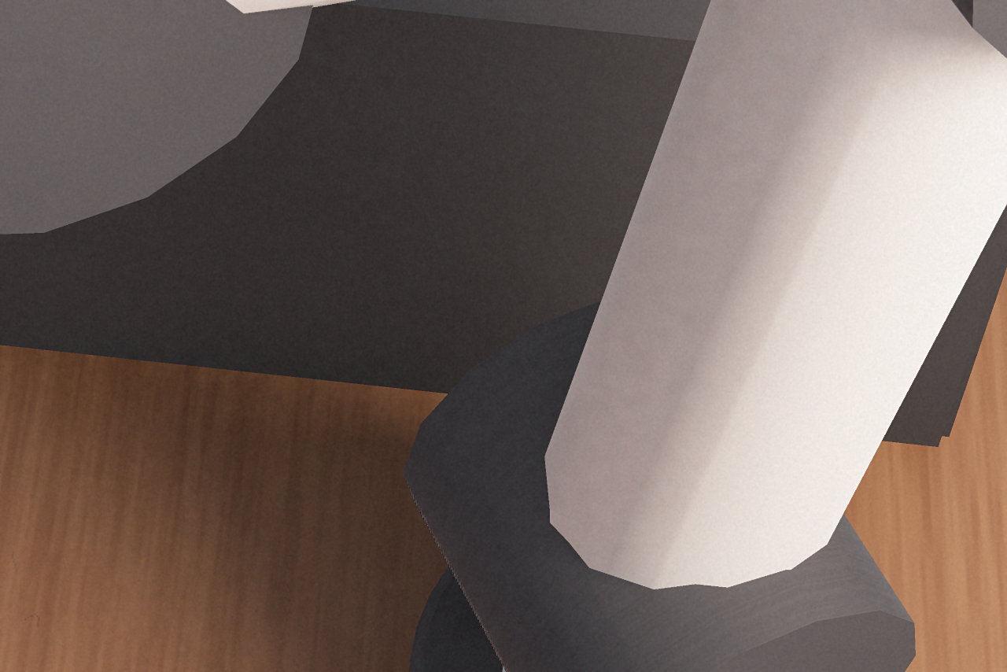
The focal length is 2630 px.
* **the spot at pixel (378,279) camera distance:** 809 millimetres
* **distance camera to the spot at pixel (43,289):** 832 millimetres
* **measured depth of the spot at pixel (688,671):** 643 millimetres
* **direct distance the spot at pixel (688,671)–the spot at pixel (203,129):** 199 millimetres
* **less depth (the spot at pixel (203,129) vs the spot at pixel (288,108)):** The spot at pixel (203,129)
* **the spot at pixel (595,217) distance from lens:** 772 millimetres
